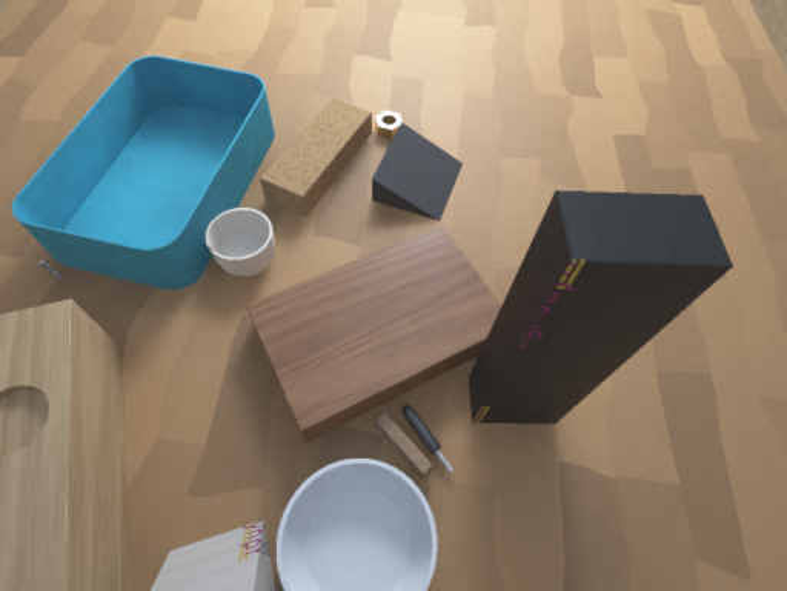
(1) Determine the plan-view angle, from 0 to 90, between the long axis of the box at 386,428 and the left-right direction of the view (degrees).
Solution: 48
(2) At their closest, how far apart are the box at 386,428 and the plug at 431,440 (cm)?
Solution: 0.7
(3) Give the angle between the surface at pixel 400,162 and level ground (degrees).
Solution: 24
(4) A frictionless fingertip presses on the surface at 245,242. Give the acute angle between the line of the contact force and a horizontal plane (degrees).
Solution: 90
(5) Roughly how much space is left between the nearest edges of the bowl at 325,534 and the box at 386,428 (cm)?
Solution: 1.4
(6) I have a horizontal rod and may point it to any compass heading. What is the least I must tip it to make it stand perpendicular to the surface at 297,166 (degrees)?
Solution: 90
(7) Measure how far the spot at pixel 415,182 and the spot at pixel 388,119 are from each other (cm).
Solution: 10.3
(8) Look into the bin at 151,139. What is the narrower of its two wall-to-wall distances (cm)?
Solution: 13.8
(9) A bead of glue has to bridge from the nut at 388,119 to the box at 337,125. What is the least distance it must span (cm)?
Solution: 0.7
